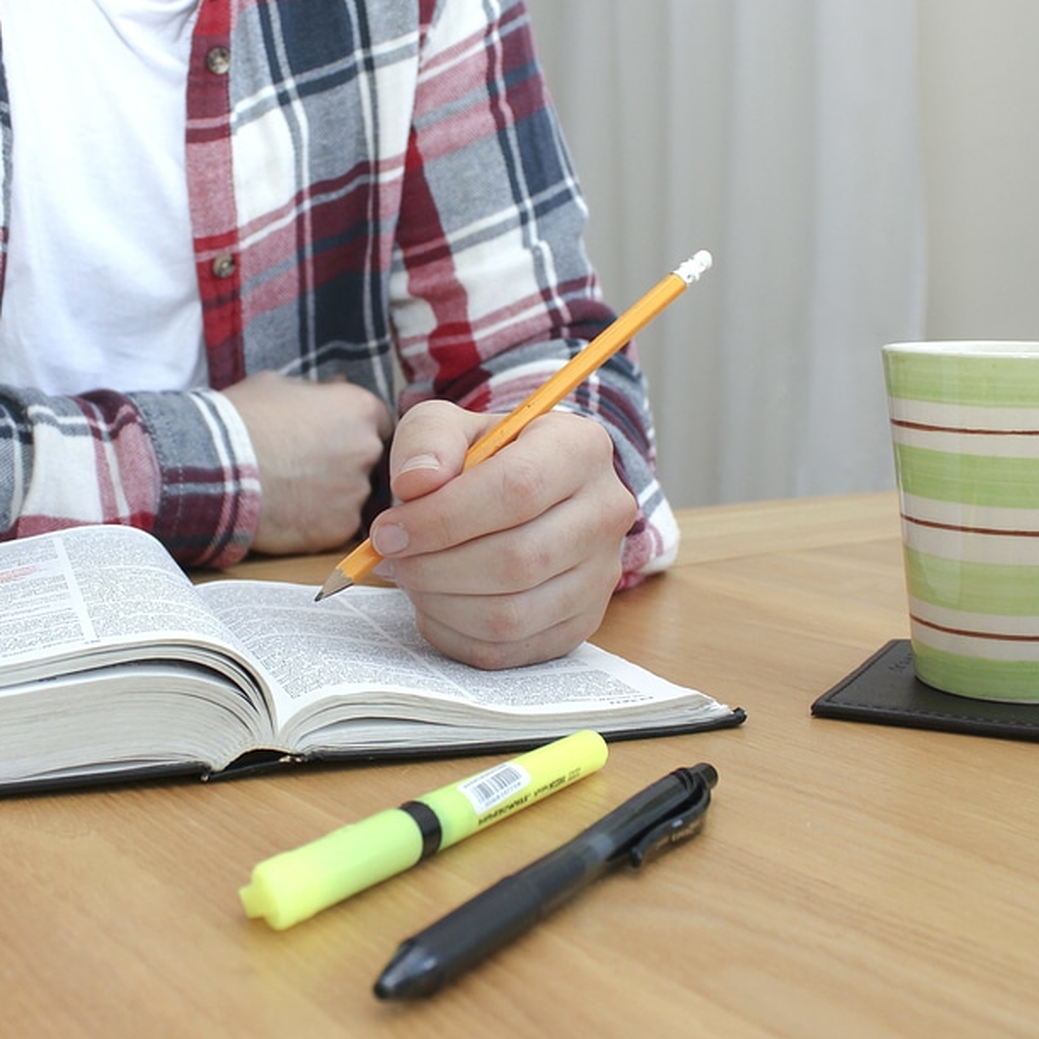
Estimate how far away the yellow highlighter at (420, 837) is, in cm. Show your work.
Opposite edges: (242, 911), (598, 733)
Actual size across the view ~ 11.5 cm
Size in the image = sqrt((598 - 242)**2 + (911 - 733)**2) = 398 px
Focal length ~ 1280 px
Depth = focal length * actual size / size in the image = 1280 * 11.5 / 398 = 37.0 cm
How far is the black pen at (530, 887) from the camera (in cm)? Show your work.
Opposite edges: (374, 991), (718, 782)
Actual size across the view ~ 10.9 cm
Size in the image = sqrt((718 - 374)**2 + (991 - 782)**2) = 403 px
Depth = focal length * actual size / size in the image = 1280 * 10.9 / 403 = 34.6 cm
